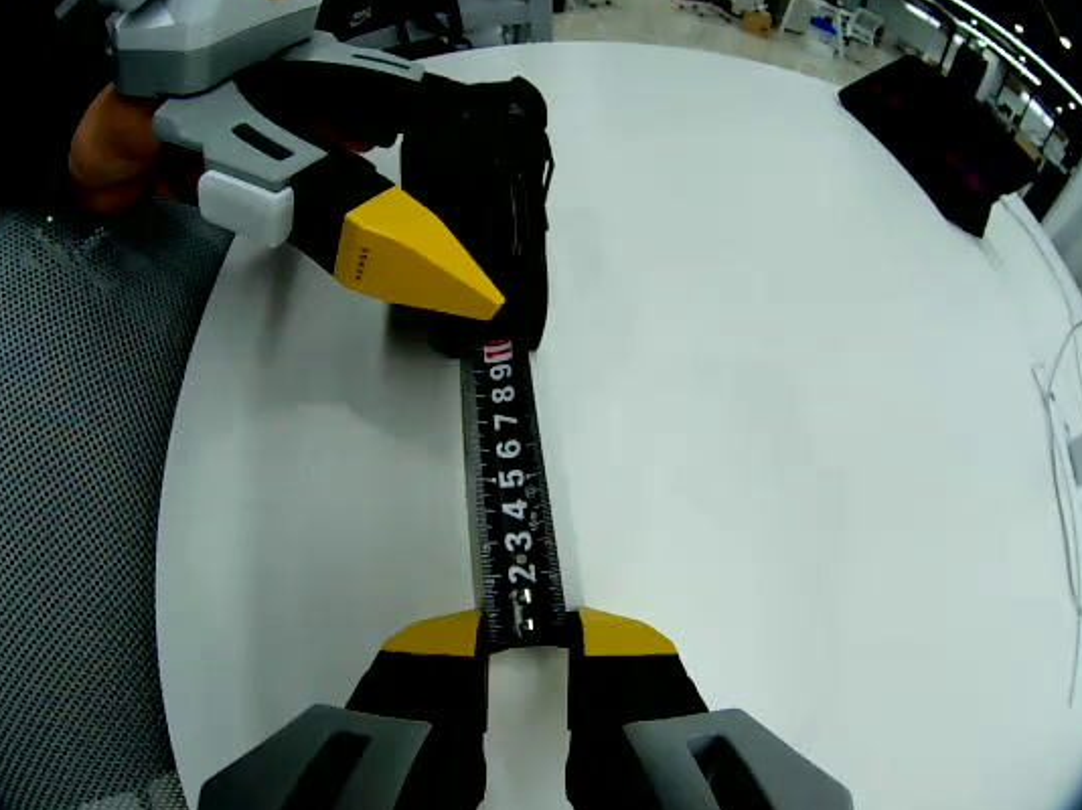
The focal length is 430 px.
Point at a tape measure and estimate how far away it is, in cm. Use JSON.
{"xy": [521, 596], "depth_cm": 10.7}
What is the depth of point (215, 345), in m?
0.174
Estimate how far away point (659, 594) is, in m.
0.122
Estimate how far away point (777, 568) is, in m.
0.122
